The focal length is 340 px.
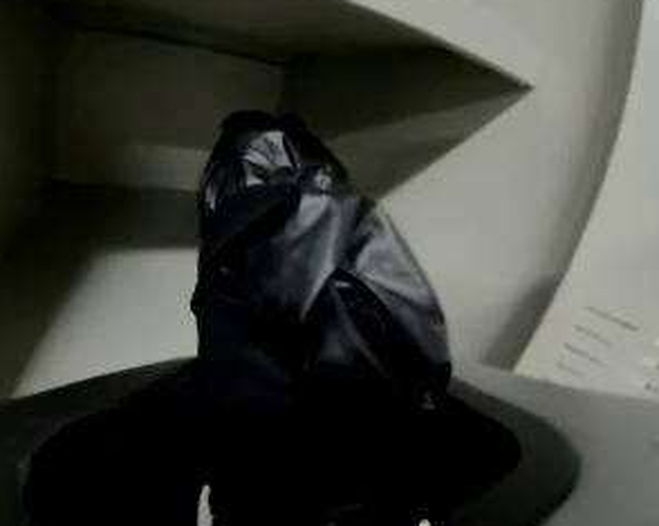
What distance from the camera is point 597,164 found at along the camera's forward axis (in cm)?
13.0

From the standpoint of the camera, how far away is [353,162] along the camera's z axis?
0.29 m

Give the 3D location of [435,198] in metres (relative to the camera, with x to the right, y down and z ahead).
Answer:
(0.070, -0.041, 0.216)

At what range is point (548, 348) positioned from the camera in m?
0.15

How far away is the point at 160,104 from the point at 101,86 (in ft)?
0.24

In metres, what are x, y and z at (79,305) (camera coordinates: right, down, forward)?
(-0.163, 0.035, 0.191)

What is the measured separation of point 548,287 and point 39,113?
427 millimetres

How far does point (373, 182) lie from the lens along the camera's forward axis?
268mm

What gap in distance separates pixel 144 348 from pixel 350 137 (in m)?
0.23

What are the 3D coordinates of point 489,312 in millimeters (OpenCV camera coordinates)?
(89, 29, 185)

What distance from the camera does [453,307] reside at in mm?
207

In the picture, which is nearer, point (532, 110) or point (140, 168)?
point (532, 110)

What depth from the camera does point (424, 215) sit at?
22.6 centimetres

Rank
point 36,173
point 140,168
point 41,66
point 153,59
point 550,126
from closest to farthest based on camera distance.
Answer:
point 550,126
point 41,66
point 36,173
point 153,59
point 140,168

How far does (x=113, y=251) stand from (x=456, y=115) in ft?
0.94

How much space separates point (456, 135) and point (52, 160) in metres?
0.42

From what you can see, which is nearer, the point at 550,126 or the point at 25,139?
the point at 550,126

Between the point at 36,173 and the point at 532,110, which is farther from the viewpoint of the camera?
the point at 36,173

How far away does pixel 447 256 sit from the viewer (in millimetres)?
210

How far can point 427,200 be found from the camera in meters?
0.22

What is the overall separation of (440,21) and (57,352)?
244 millimetres

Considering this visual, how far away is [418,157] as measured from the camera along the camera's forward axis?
0.744 feet

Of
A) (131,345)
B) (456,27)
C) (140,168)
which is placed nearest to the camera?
(456,27)
